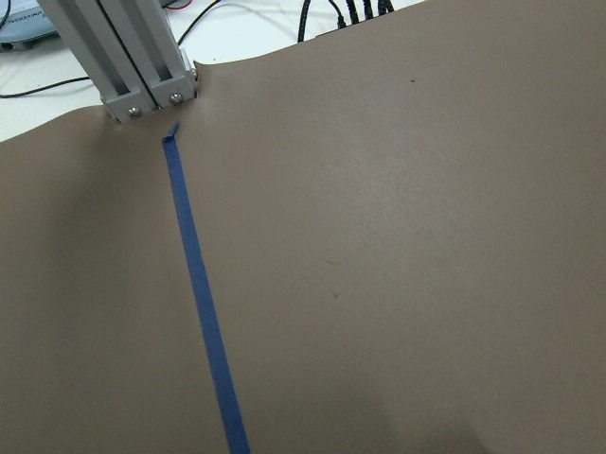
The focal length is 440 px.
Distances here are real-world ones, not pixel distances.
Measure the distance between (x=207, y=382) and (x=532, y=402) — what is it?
165 millimetres

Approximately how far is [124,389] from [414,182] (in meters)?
0.210

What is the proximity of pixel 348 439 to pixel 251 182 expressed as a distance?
16.8 cm

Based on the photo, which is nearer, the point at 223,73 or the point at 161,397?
the point at 161,397

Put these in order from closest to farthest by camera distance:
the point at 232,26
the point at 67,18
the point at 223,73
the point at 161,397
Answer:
1. the point at 161,397
2. the point at 67,18
3. the point at 223,73
4. the point at 232,26

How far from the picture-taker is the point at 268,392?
230mm

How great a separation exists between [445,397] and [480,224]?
10.3 centimetres

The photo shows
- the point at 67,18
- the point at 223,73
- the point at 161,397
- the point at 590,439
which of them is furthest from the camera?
the point at 223,73

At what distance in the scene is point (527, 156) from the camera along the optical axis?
280 mm

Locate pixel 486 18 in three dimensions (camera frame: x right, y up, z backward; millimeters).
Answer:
(144, 165, -347)

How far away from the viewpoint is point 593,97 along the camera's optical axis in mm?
296

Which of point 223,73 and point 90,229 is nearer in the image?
point 90,229

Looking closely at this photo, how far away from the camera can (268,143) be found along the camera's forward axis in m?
0.312

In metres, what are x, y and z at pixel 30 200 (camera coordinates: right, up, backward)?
(-0.196, 0.018, -0.313)

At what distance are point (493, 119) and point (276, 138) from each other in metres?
0.150

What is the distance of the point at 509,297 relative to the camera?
23.8 centimetres

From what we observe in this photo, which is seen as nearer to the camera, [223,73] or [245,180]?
[245,180]

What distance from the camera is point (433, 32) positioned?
1.135ft

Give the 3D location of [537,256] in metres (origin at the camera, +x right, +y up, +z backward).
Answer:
(0.132, -0.018, -0.248)

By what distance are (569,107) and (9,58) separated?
646 millimetres

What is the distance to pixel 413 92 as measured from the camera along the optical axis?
12.54 inches

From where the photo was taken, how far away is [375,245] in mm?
263

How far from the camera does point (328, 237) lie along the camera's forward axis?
270 mm
